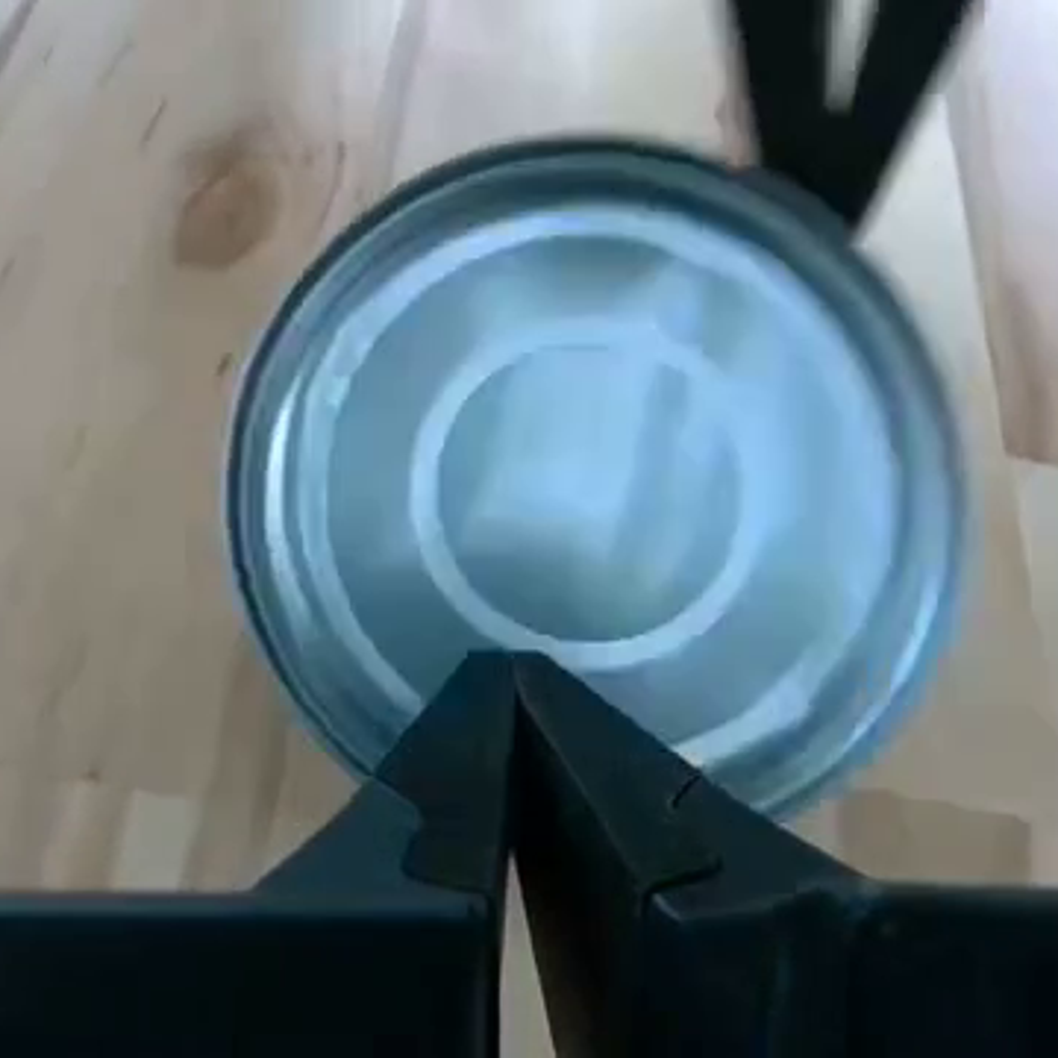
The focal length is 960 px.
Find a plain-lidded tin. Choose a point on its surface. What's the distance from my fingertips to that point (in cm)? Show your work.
Where the fingertips would meet: at (514, 704), depth ≈ 11.0 cm
Plain-lidded tin: at (601, 454), depth ≈ 11.9 cm
Ahead = object depth − fingertip depth = 11.9 − 11.0 = 0.9 cm
Right of the fingertips ≈ 1.2 cm
Down from the fingertips ≈ -2.9 cm
Total distance = √(ahead² + right² + down²) = √(0.9² + 1.2² + (-2.9)²) = 3.3 cm
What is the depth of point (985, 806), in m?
0.128
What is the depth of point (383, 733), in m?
0.103
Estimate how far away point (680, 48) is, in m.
0.183
